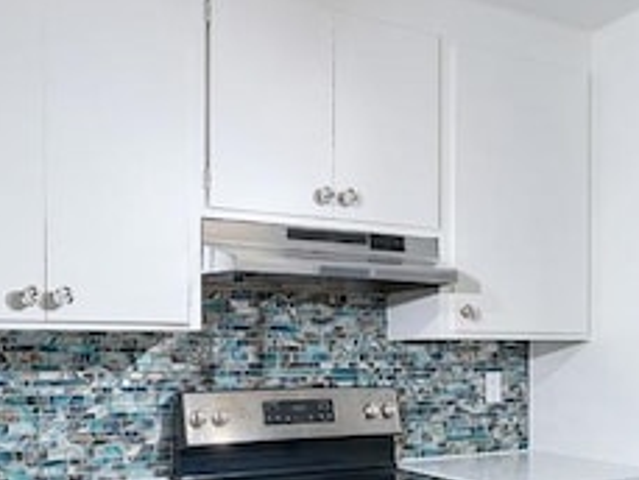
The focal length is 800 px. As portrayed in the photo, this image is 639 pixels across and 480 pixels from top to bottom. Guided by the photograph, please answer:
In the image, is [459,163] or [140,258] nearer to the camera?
[140,258]

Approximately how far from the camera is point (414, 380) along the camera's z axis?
2708 mm

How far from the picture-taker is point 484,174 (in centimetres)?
257

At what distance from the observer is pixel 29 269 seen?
74.3 inches

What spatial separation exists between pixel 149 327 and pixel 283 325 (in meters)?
0.57

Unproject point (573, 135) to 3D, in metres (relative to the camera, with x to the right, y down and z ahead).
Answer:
(0.85, -0.33, 2.76)

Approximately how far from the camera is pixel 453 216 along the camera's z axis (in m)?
2.49

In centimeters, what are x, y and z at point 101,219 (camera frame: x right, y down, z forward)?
(-52, -4, 198)

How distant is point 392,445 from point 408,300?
0.47 meters

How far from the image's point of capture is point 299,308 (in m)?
2.53

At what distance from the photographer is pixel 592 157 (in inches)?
110

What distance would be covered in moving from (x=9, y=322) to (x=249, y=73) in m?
0.89

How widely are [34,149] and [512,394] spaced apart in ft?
6.11

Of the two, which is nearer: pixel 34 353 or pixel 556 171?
pixel 34 353

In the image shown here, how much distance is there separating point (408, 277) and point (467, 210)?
37 centimetres

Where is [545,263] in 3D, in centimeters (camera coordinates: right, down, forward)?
(74, 9, 264)

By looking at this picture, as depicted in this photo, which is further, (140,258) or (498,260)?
(498,260)

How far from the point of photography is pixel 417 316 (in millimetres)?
2531

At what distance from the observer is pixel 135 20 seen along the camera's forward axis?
210cm

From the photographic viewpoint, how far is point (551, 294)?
8.65ft

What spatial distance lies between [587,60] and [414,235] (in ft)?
3.20
